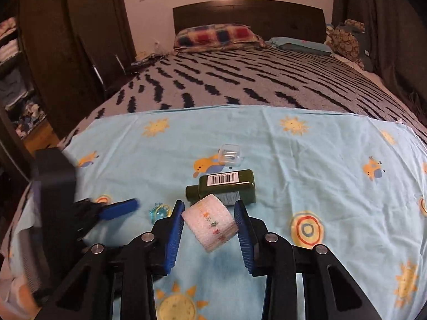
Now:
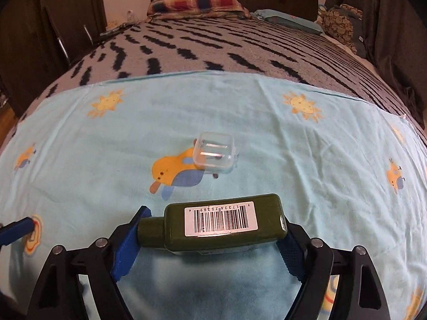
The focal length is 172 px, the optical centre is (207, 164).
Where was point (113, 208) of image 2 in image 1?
[169, 186]
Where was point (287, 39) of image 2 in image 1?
[295, 67]
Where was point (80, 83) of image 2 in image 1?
[128, 110]
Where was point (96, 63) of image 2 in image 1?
[137, 94]
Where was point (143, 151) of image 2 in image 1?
[188, 156]
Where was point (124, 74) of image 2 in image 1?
[165, 105]
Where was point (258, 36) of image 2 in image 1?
[270, 67]
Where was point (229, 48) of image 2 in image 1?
[245, 84]
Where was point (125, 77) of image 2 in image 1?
[167, 108]
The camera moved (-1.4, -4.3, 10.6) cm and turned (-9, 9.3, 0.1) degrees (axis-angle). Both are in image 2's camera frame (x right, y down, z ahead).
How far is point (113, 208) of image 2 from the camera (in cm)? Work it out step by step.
Match in image 1: (169, 186)
Lens distortion: too large to triangulate
Estimated depth ~ 12.6 cm
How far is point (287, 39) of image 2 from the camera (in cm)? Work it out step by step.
Match in image 1: (295, 67)
Lens distortion: too large to triangulate
Estimated depth ~ 49.7 cm
